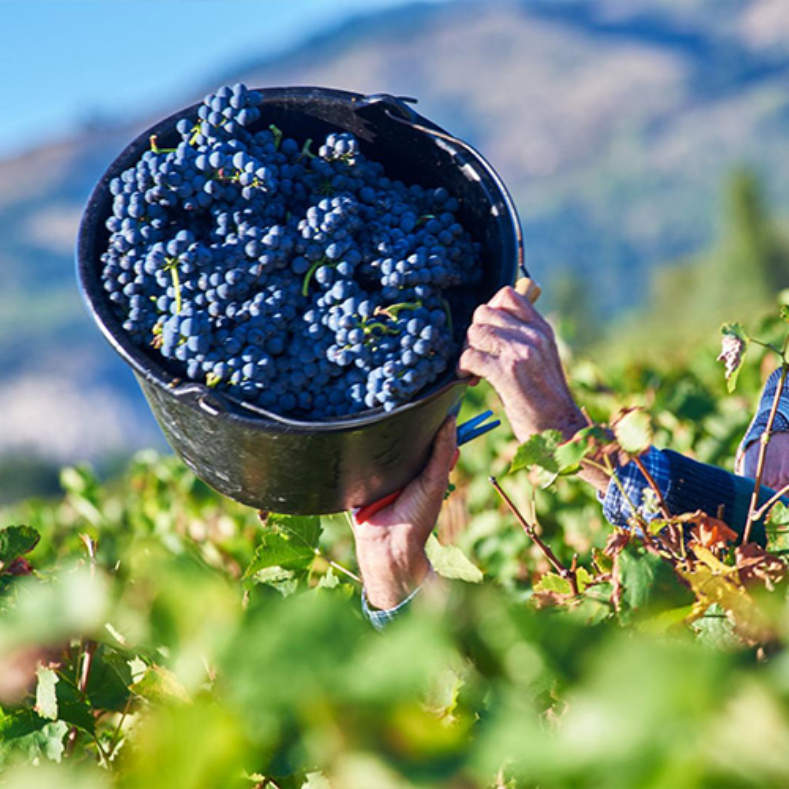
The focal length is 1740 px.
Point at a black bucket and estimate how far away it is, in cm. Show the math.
Position in the image: (270, 437)
Edges: (232, 497), (409, 106)
Span in the image = √((409 − 232)² + (497 − 106)²) = 429 px
Physical span ≈ 32.0 cm
Distance from the camera = focal length × physical span ÷ span in the image = 1740 × 32.0 ÷ 429 = 129.8 cm
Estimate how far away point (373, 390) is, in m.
1.224
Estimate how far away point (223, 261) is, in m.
1.259
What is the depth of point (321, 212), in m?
1.279
